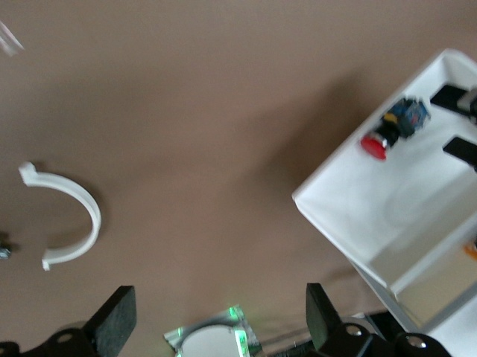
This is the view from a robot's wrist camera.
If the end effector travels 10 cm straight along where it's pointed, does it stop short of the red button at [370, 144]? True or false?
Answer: True.
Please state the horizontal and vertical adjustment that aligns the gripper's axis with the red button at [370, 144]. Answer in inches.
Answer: right 7.0 and up 3.6
